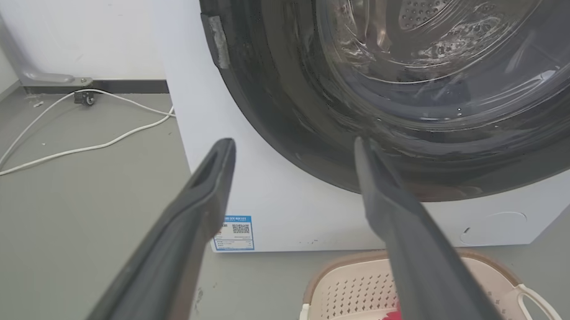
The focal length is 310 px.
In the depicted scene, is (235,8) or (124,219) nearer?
(235,8)

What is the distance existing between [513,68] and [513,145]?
0.306 feet

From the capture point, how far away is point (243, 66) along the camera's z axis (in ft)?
0.922

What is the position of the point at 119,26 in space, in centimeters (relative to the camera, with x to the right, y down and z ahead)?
(-49.7, -39.9, 89.1)

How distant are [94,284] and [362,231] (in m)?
0.504

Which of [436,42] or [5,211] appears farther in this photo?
[5,211]

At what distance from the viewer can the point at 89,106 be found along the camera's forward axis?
1015 millimetres

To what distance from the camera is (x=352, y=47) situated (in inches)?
12.97

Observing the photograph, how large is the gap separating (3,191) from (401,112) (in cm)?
93.4

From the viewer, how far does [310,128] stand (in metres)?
0.336

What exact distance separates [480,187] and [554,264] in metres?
0.378

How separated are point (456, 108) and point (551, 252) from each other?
1.563 feet

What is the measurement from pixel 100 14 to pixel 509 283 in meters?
1.134

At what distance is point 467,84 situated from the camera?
360mm

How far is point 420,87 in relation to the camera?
1.200 feet

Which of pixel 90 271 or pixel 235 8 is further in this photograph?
pixel 90 271

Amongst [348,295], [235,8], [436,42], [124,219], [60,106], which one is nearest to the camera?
[235,8]

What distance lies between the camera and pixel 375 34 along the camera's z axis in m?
0.336

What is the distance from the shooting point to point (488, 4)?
0.310 m

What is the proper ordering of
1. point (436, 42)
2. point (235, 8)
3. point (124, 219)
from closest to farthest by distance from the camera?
point (235, 8)
point (436, 42)
point (124, 219)

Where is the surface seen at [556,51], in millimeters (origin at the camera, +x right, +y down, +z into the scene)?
(304, -120, 305)

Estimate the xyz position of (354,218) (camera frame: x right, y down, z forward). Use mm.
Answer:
(116, 97, 513)

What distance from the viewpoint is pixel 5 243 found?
66.0 cm
